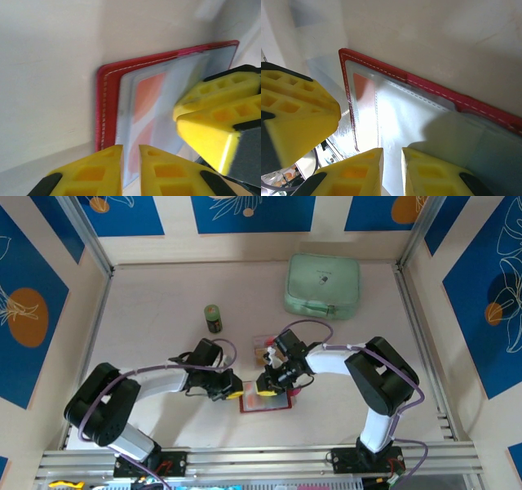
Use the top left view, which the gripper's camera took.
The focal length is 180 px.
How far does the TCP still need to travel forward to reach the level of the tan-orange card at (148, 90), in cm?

About 2.7 cm

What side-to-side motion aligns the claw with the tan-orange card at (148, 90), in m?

Right 0.010 m

